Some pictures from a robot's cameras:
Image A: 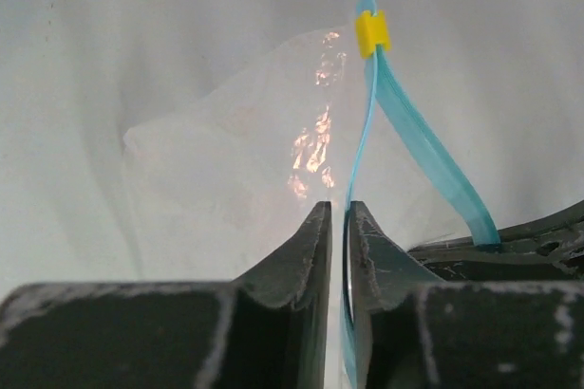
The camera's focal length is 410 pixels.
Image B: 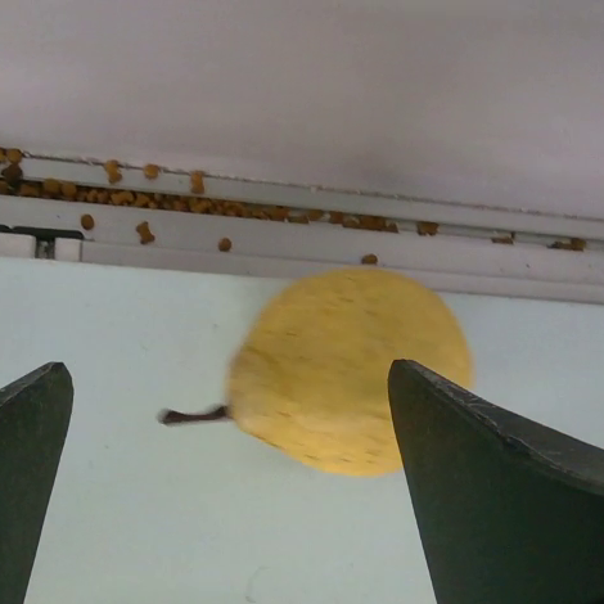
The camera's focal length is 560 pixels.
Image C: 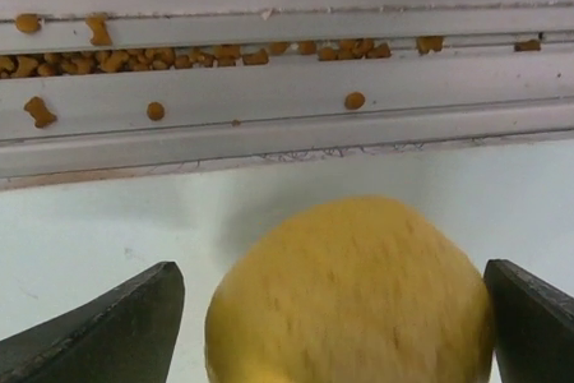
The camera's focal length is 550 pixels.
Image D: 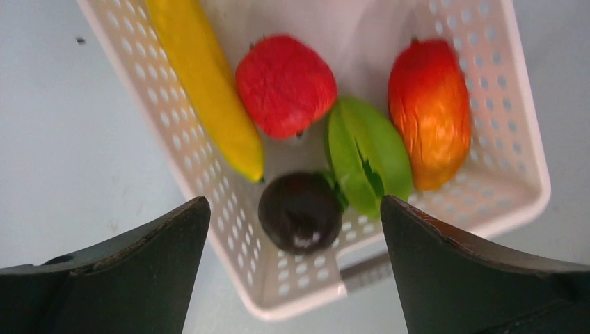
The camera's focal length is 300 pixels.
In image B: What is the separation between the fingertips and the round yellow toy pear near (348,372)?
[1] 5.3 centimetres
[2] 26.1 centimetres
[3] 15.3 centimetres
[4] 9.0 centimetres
1
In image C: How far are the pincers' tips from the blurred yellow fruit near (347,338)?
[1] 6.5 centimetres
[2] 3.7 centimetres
2
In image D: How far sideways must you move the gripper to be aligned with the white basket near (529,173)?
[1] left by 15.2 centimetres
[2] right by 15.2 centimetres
2
